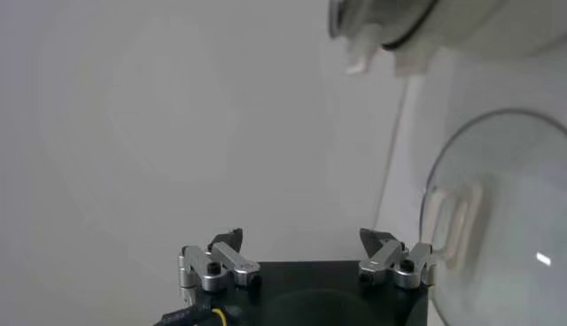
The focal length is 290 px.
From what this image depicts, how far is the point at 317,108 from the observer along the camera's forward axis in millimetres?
645

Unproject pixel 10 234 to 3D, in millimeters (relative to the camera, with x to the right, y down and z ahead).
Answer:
(-649, 161, 678)

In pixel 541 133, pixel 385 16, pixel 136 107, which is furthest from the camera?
pixel 136 107

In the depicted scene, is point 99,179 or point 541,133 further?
point 99,179

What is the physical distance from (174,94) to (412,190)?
530 mm

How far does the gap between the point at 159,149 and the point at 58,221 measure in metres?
0.305

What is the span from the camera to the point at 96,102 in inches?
24.75

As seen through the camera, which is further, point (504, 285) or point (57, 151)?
point (57, 151)

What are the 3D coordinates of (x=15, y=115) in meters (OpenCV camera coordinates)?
(-0.586, -0.108, 0.624)

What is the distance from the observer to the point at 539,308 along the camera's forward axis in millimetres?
275

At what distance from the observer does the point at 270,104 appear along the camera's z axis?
2.100ft

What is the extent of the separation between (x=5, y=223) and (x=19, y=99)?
29.3 cm

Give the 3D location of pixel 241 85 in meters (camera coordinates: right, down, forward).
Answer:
(-0.097, -0.173, 0.629)

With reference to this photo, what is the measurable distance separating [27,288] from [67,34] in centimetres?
61.5

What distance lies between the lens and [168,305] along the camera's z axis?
750 millimetres

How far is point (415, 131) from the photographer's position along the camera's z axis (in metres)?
0.569

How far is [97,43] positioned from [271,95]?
0.379 m

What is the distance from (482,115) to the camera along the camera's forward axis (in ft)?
1.259

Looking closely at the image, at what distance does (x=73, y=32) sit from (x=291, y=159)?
528 millimetres

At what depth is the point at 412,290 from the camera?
5.91 inches

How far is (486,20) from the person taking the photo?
25.9cm

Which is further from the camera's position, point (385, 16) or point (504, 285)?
point (504, 285)

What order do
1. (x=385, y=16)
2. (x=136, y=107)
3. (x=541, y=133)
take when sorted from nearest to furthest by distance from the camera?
(x=385, y=16) → (x=541, y=133) → (x=136, y=107)
